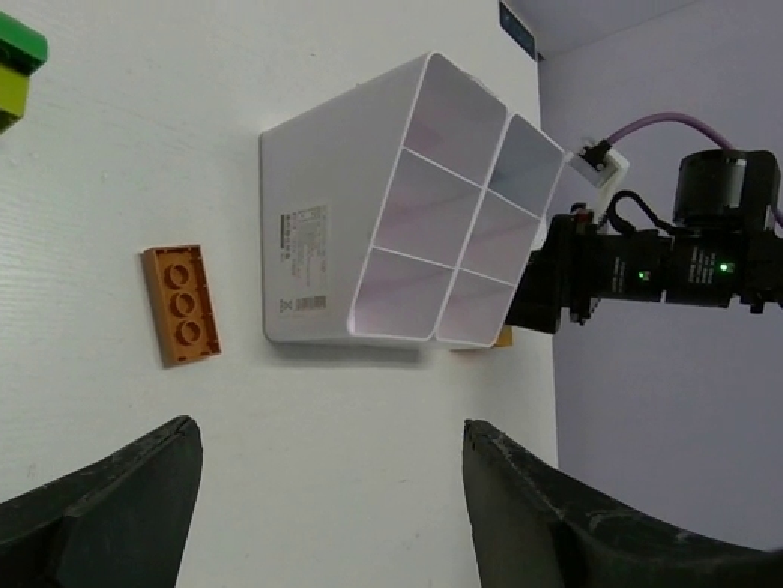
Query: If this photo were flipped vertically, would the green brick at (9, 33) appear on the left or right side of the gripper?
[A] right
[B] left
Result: B
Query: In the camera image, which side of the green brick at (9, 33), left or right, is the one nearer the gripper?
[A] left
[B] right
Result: B
